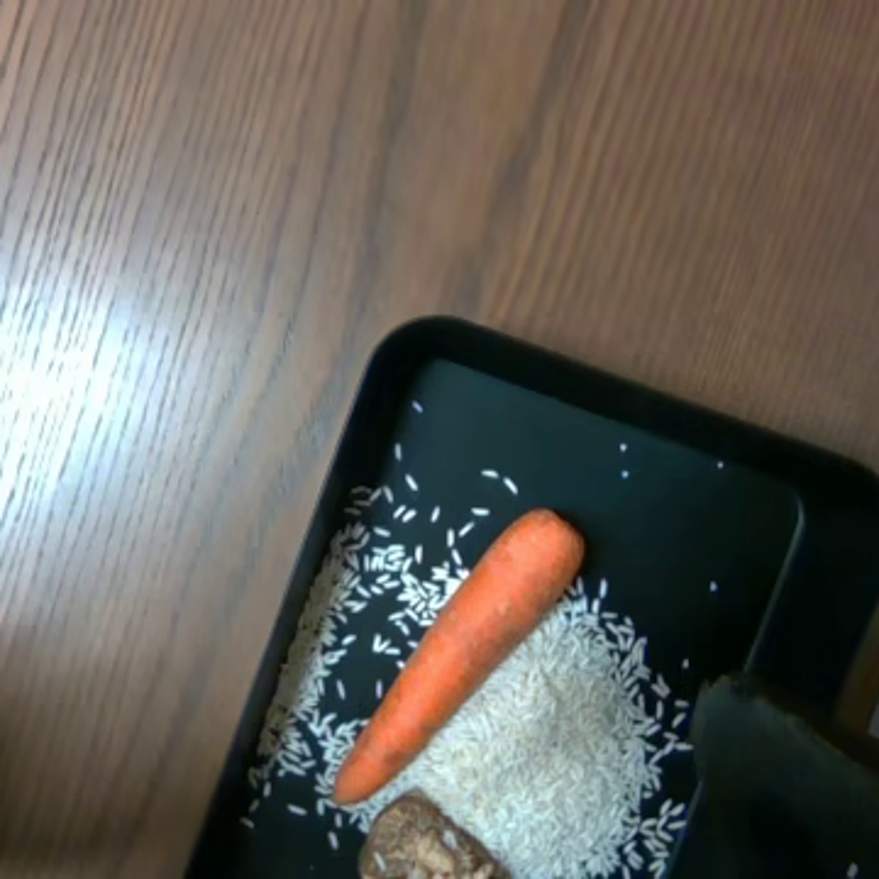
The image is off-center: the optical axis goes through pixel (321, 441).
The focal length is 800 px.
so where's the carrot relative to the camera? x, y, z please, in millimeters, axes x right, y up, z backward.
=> (71, -45, -278)
